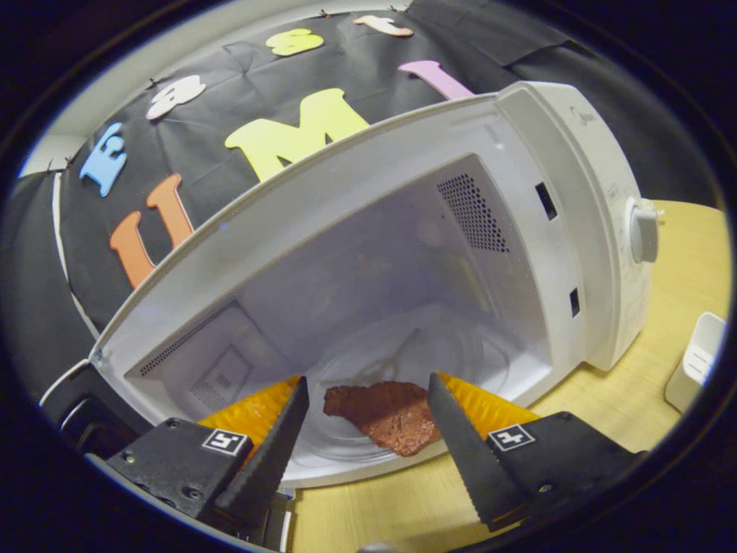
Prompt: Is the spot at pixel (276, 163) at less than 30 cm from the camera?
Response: No

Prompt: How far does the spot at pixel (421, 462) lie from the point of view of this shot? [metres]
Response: 0.16 m from the camera.

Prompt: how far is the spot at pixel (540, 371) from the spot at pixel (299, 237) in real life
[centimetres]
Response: Close to 22 cm.

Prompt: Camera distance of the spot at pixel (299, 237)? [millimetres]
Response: Approximately 88 mm.

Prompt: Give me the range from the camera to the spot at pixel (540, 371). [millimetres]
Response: Somewhere near 158 mm.

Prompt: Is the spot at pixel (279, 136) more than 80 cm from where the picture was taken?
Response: No

